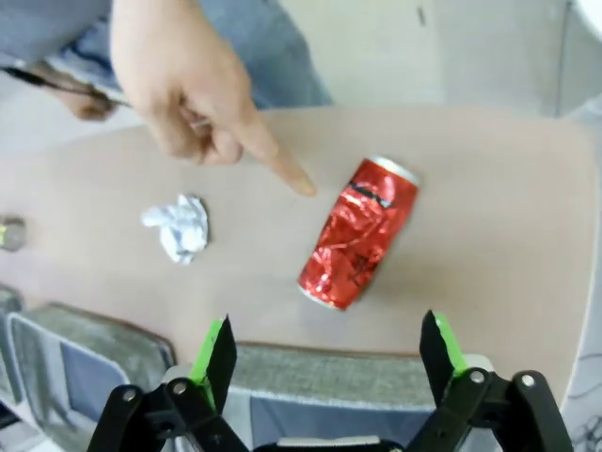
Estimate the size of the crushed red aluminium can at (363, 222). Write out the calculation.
True size ≈ 12.4 cm
Edge pixels: (316, 301), (398, 166)
Apparent size = √((398 - 316)² + (301 - 166)²) = 158 px
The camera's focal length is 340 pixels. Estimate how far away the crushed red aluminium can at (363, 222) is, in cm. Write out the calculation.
Distance from the camera = focal length × true size / apparent size = 340 × 12.4 / 158 = 26.7 cm
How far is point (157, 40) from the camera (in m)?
0.15
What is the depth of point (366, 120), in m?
0.30
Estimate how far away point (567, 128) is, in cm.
24.8
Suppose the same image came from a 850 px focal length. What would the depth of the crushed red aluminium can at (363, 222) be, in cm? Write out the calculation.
Distance from the camera = focal length × true size / apparent size = 850 × 12.4 / 158 = 66.7 cm
